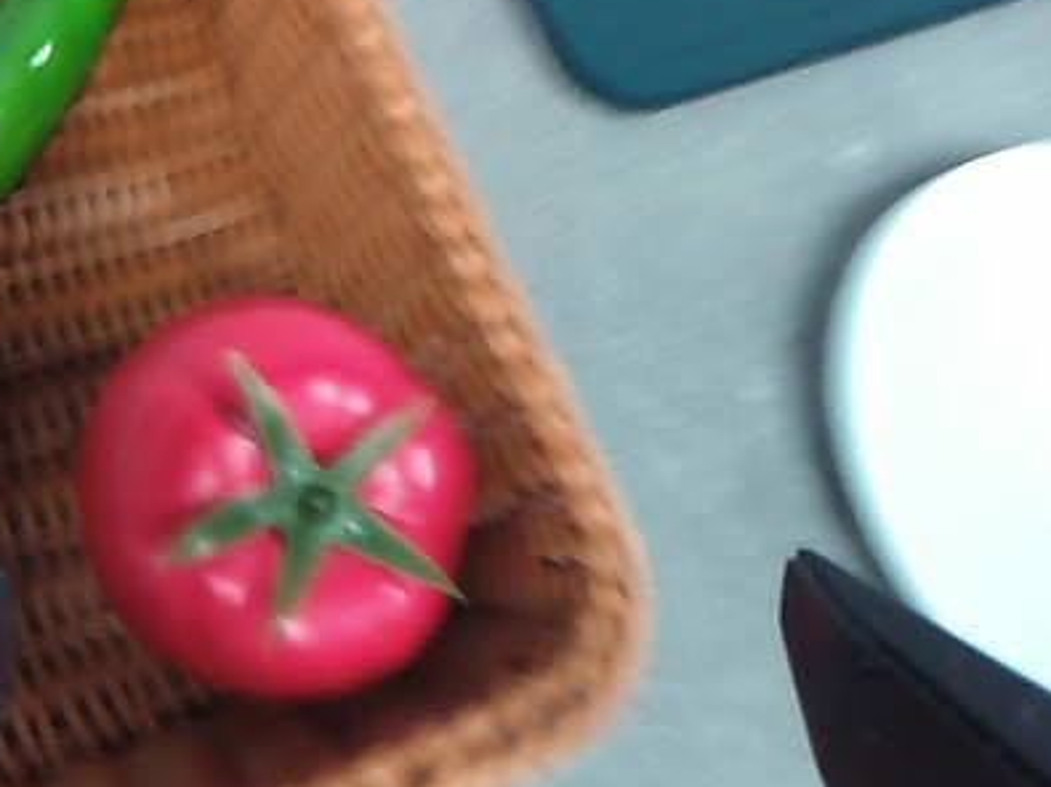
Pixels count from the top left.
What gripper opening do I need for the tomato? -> 76 mm
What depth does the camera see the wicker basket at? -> 329 mm
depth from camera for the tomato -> 225 mm
